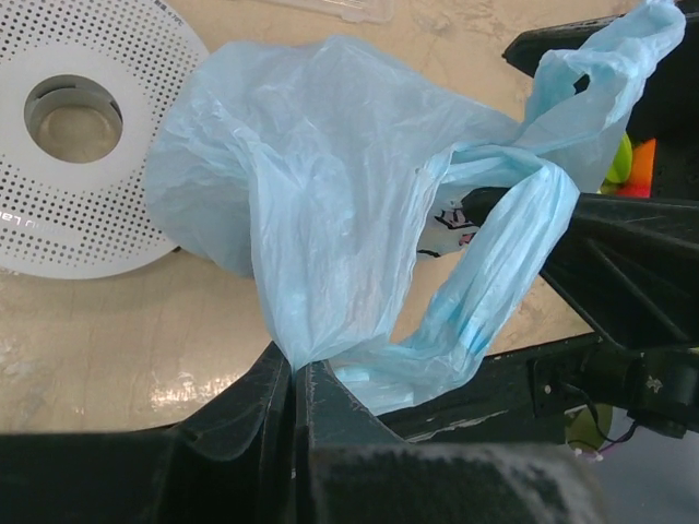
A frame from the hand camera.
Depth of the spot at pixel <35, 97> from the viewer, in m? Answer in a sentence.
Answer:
From the viewpoint of this photo, the spot at pixel <35, 97> is 0.28 m away.
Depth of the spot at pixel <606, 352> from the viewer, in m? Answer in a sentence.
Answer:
From the viewpoint of this photo, the spot at pixel <606, 352> is 0.57 m away.
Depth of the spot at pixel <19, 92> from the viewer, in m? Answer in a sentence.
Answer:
From the viewpoint of this photo, the spot at pixel <19, 92> is 0.27 m away.
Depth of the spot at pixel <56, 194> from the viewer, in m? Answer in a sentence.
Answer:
From the viewpoint of this photo, the spot at pixel <56, 194> is 0.27 m away.
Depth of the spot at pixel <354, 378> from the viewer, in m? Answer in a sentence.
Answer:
From the viewpoint of this photo, the spot at pixel <354, 378> is 0.14 m away.
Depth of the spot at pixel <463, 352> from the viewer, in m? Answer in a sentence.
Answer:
From the viewpoint of this photo, the spot at pixel <463, 352> is 0.13 m away.
